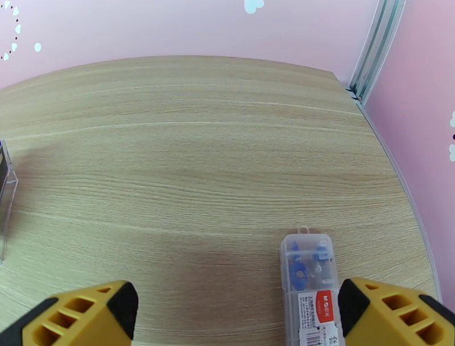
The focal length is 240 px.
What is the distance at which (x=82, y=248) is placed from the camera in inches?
6.25

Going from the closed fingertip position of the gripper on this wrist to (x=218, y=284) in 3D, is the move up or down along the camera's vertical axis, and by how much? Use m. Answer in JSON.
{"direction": "down", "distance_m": 0.027}

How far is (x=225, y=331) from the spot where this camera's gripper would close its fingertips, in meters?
0.07

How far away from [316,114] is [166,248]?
0.25 m

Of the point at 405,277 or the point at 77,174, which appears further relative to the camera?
the point at 77,174

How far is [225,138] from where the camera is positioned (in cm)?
25.1

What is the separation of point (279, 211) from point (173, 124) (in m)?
0.15

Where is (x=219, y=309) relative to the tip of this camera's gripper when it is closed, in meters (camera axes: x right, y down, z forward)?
(-0.014, 0.042, 0.058)

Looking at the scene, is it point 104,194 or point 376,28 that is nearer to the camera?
point 104,194

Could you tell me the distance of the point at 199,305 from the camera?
14.9 cm

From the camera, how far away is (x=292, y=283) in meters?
0.15

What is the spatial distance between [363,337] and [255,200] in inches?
6.05

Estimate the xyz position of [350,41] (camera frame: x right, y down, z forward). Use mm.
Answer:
(220, -263, 358)

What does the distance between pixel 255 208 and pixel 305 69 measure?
0.32 metres

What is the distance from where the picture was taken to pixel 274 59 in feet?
1.30

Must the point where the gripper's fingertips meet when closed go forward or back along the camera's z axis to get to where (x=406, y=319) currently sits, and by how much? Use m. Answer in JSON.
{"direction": "back", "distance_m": 0.034}

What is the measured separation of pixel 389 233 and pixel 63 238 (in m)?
0.31

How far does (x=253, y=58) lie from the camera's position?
0.39 meters

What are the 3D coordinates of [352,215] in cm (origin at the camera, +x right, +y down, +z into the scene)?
(11.3, 3.6, 21.0)

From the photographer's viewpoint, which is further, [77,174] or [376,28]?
[376,28]

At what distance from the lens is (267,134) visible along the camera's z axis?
0.868 feet

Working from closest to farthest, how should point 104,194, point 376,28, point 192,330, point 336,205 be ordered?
point 192,330, point 104,194, point 336,205, point 376,28

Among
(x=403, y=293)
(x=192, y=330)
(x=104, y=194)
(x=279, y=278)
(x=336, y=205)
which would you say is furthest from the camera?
(x=336, y=205)

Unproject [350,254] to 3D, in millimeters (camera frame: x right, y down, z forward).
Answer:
(101, 66, 183)

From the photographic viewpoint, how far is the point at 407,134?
316 millimetres

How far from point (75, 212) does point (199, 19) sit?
34.4cm

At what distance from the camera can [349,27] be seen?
33.6 cm
